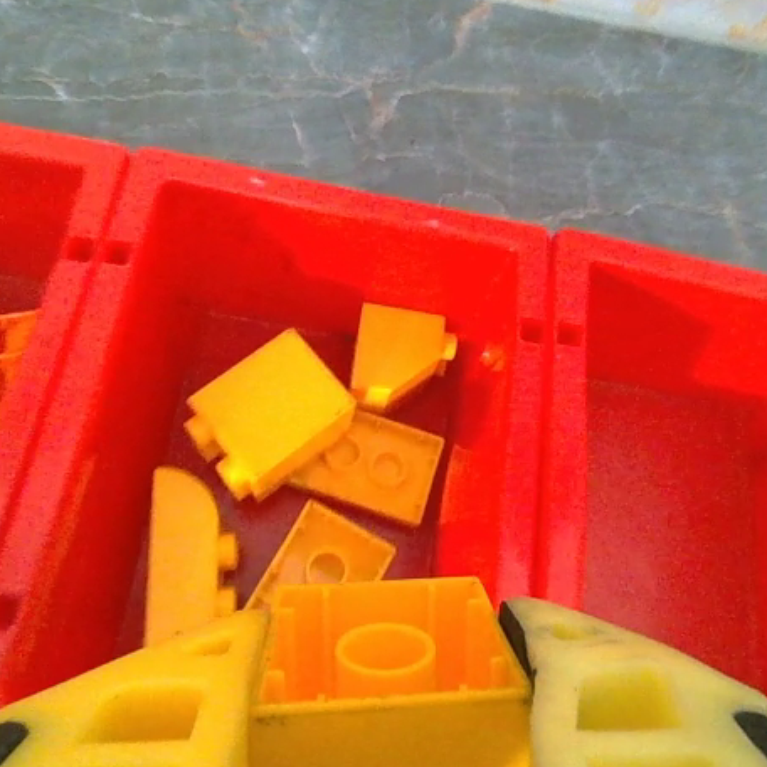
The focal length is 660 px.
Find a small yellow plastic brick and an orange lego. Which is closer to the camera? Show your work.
Small yellow plastic brick: at (276, 407), depth ≈ 19.3 cm
Orange lego: at (382, 463), depth ≈ 22.6 cm
Depths: 19.3 < 22.6
Answer: small yellow plastic brick
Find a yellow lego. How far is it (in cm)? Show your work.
Position in the image: (404, 345)
Edge pixels: (397, 400), (412, 312)
Size in the image = sqrt((412 - 397)^2 + (400 - 312)^2) = 89 px
Real size ≈ 3.0 cm
Depth = focal length * real size / size in the image = 660 * 3.0 / 89 = 22.2 cm
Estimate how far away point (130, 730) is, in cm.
6.3
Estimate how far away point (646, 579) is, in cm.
23.9
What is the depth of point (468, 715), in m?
0.070
